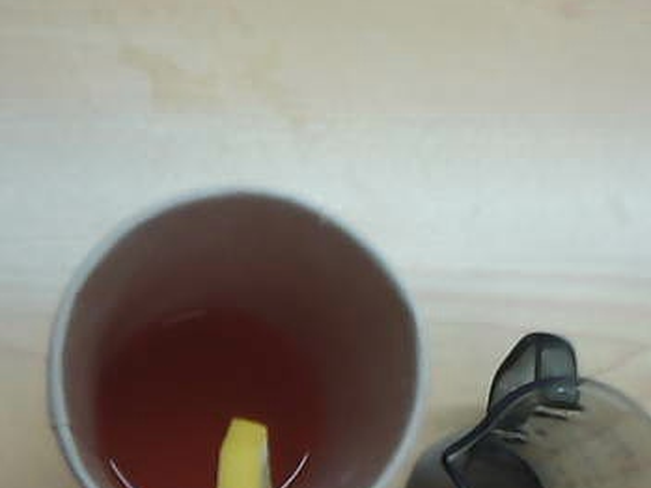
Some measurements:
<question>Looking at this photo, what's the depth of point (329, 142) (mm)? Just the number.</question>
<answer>295</answer>
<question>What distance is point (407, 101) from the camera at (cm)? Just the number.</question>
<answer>30.9</answer>
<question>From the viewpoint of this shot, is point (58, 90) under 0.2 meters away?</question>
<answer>nope</answer>
